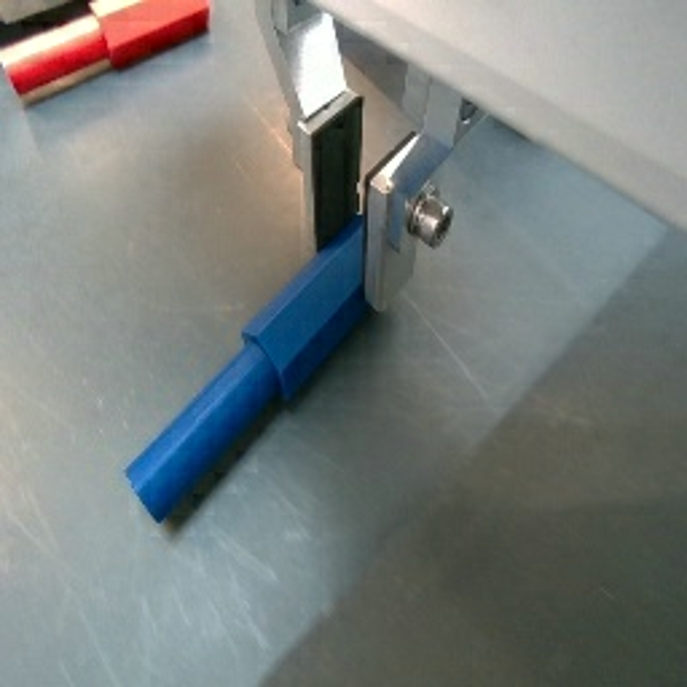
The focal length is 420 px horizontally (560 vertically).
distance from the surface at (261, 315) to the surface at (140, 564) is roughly 6.5 cm
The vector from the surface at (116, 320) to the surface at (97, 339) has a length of 0.8 cm.
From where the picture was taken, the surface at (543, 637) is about 11.4 cm away.
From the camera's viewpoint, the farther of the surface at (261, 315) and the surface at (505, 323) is the surface at (505, 323).
